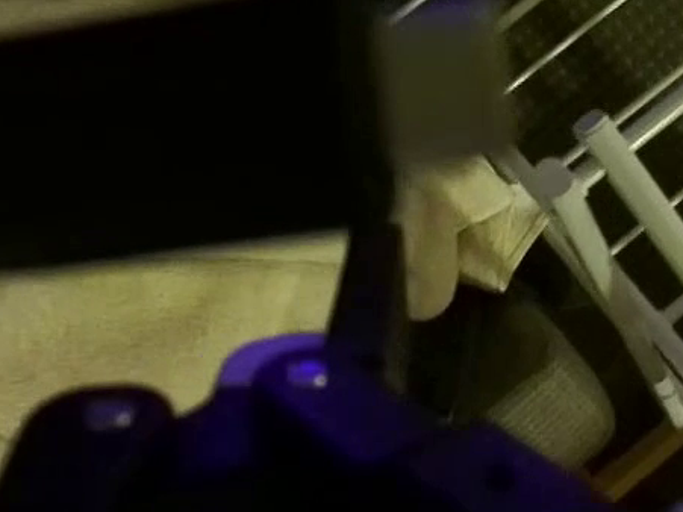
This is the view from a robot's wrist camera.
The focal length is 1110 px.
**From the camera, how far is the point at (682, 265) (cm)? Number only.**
44.7

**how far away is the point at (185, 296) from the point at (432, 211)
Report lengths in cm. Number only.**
20.9

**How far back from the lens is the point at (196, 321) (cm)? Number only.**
64.1

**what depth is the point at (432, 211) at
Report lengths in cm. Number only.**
77.8

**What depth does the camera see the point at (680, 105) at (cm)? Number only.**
44.3

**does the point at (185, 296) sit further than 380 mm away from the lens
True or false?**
true

